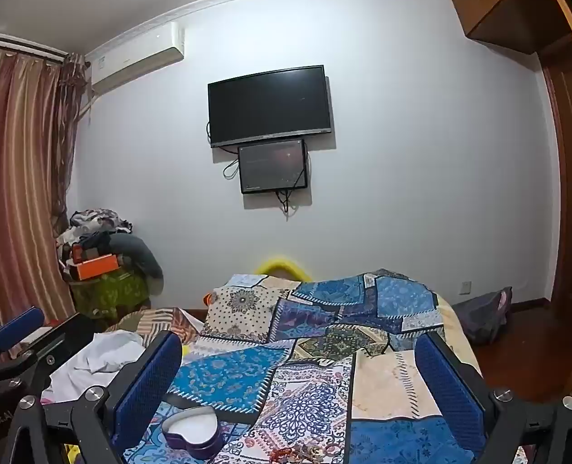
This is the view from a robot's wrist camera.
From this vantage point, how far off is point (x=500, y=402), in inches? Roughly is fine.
2 in
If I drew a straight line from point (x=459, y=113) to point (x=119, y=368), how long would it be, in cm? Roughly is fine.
221 cm
